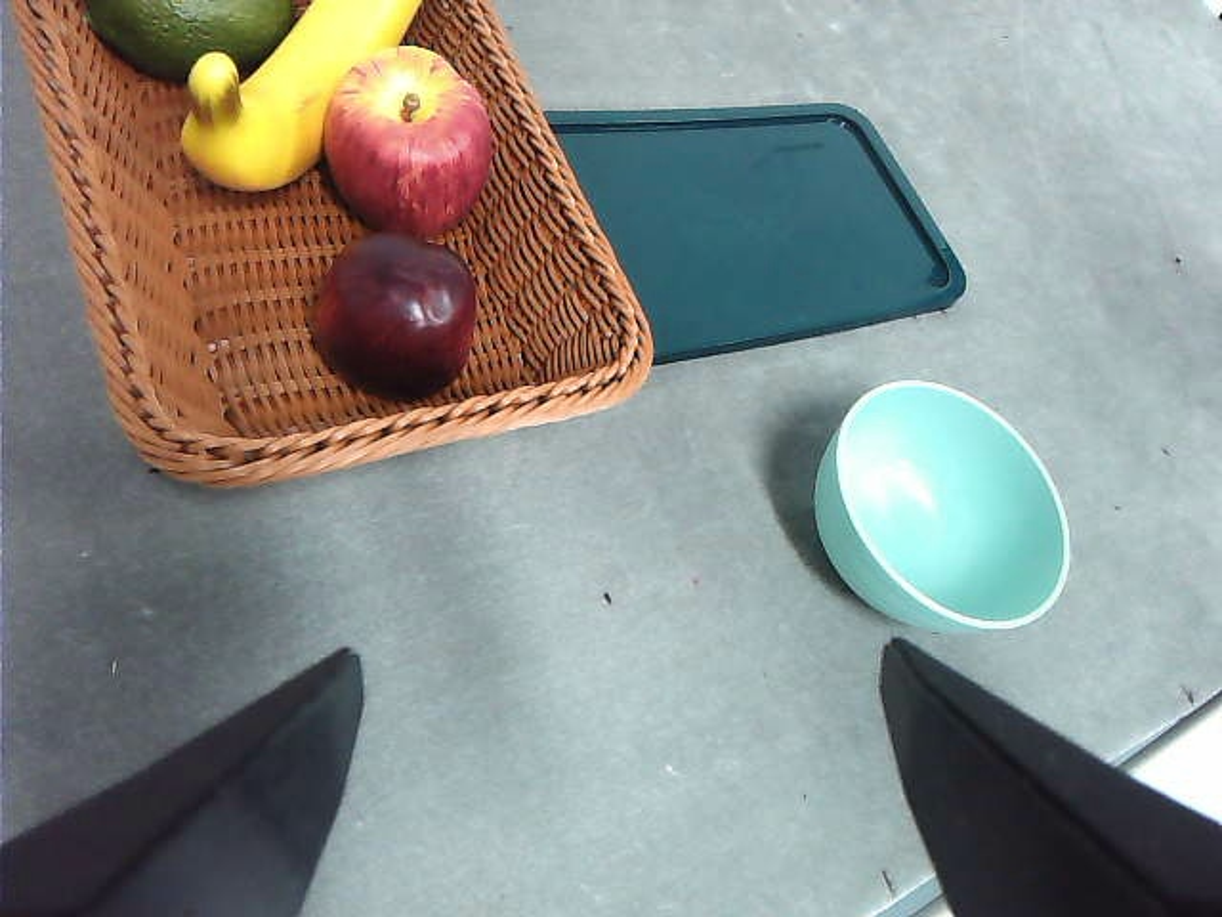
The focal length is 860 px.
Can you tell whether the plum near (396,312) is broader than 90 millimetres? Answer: no
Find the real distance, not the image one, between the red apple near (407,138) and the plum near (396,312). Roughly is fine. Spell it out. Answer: eighty millimetres
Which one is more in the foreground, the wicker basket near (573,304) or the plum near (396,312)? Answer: the plum
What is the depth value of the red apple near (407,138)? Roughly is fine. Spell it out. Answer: three hundred fifty millimetres
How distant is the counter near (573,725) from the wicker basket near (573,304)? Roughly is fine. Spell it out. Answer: one hundred seventy-six millimetres
